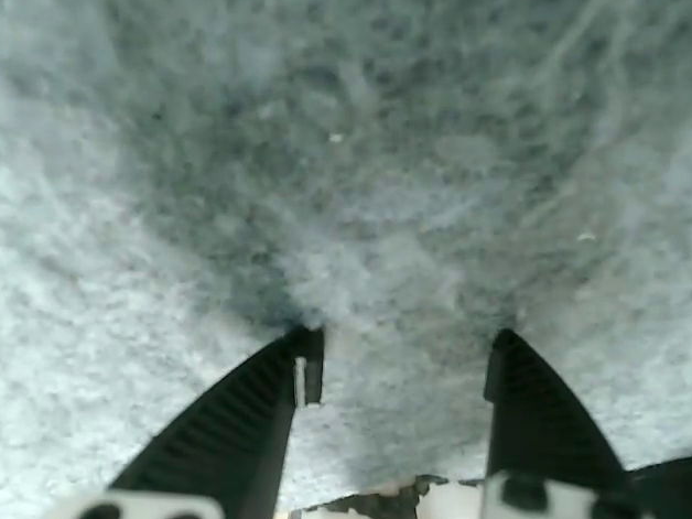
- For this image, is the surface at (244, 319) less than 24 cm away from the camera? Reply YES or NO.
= YES
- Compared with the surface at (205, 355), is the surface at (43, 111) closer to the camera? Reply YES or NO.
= YES
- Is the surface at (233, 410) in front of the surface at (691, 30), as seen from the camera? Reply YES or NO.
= NO
